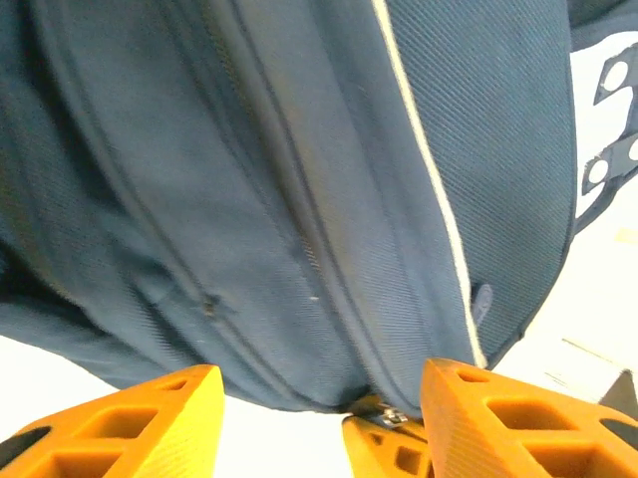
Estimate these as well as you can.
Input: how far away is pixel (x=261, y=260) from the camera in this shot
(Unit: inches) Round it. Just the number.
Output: 5
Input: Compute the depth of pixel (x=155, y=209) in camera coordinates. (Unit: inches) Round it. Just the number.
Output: 4
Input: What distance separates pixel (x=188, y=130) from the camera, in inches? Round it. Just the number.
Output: 4
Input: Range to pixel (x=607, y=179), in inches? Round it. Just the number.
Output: 10
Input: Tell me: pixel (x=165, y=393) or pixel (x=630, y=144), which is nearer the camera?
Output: pixel (x=165, y=393)
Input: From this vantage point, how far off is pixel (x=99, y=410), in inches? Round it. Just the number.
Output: 3
